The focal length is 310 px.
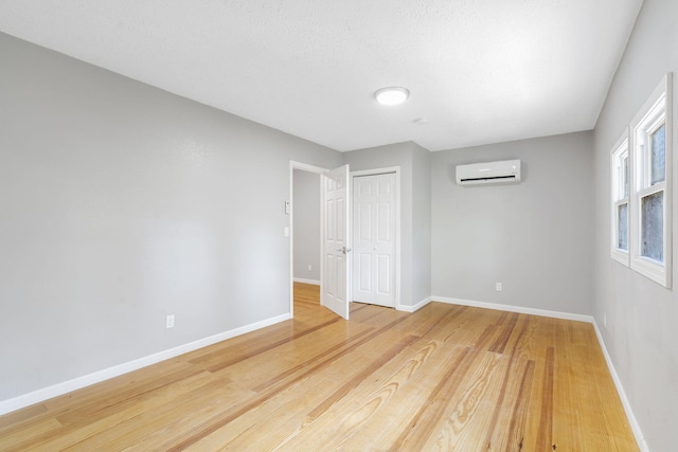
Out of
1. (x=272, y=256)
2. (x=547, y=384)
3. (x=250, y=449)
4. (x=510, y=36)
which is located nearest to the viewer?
(x=250, y=449)

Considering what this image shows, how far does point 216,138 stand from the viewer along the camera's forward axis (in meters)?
3.23

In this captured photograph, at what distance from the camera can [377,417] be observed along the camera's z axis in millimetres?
1979

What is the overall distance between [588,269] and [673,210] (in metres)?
3.32

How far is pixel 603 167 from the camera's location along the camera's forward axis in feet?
10.1

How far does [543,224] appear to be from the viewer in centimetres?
423

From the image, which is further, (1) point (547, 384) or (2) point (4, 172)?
(1) point (547, 384)

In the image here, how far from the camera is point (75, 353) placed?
2.28 m

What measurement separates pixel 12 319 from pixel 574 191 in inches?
224

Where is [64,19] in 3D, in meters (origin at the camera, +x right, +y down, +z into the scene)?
(-1.67, -1.25, 1.88)

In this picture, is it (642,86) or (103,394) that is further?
(103,394)

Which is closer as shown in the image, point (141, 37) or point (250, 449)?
point (250, 449)

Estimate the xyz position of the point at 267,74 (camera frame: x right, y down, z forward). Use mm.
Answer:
(-581, -1231, 2514)

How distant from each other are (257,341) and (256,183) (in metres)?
1.76

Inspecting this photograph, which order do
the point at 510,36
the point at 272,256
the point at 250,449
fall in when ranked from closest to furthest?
the point at 250,449
the point at 510,36
the point at 272,256

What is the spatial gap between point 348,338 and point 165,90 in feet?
9.96

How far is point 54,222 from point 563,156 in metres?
5.41

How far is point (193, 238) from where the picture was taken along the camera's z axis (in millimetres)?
3020

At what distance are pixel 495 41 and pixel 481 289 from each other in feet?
11.8

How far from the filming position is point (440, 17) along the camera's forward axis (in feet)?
5.96

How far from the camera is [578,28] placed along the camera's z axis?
1.91m

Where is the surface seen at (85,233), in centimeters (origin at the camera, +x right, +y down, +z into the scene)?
(-192, 6, 234)

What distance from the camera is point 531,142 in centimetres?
430
